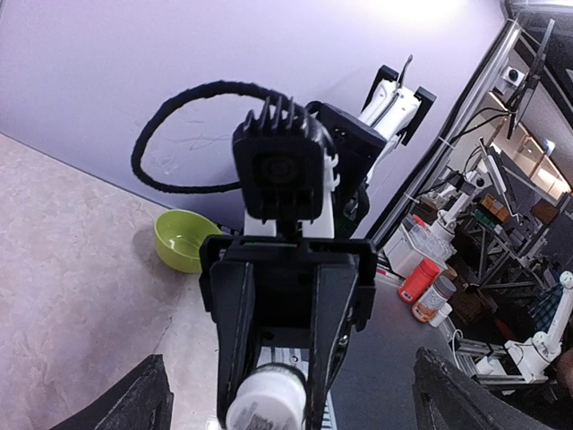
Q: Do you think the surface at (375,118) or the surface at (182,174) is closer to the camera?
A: surface at (375,118)
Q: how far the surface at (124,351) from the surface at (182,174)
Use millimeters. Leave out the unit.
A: 402
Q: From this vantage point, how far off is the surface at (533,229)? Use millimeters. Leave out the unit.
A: 2705
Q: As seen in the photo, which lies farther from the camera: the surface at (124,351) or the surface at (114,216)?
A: surface at (114,216)
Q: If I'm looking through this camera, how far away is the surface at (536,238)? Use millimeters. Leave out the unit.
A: 2553
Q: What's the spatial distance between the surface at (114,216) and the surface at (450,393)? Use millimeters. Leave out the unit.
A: 517
